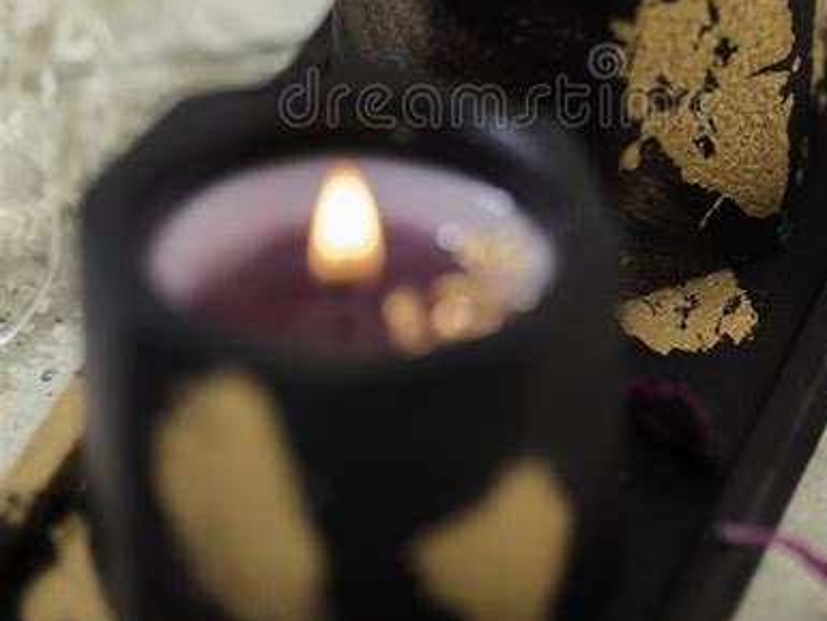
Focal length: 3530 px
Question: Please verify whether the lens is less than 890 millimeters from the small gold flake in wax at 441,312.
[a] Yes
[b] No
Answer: a

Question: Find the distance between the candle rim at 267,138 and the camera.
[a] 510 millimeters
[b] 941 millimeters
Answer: a

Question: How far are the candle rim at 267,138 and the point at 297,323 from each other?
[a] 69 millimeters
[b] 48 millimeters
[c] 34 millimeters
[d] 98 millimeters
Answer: c

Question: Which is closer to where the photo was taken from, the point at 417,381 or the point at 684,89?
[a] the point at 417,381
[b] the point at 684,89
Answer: a

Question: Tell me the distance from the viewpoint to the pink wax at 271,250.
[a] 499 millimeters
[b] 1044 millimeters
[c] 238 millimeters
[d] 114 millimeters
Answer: a

